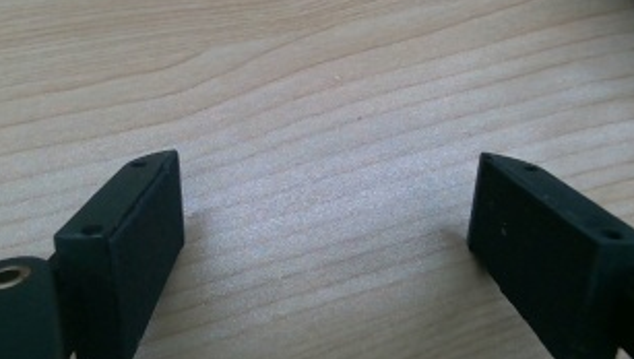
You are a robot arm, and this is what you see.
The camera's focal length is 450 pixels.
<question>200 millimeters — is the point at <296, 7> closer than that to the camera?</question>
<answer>yep</answer>
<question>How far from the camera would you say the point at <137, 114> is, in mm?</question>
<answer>119</answer>
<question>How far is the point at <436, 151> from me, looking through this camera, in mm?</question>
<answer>121</answer>
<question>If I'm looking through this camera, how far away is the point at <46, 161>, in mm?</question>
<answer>111</answer>
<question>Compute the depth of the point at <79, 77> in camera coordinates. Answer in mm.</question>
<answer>123</answer>
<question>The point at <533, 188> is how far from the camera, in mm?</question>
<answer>77</answer>
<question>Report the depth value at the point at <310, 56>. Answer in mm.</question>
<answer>132</answer>
